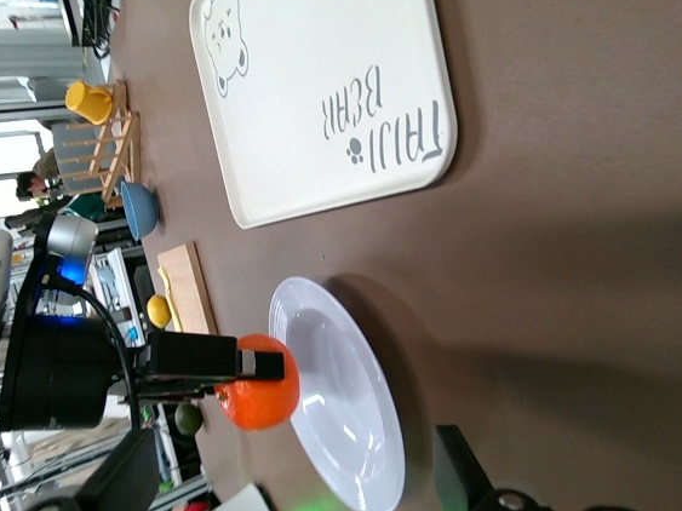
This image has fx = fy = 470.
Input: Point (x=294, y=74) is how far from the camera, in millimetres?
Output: 397mm
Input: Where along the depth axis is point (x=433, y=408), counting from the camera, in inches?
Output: 13.6in
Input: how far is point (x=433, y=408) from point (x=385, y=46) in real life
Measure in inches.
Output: 10.0in
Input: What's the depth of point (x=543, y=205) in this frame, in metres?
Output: 0.233m
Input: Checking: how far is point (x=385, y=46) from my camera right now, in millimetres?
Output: 296mm
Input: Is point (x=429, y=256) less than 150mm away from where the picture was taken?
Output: no
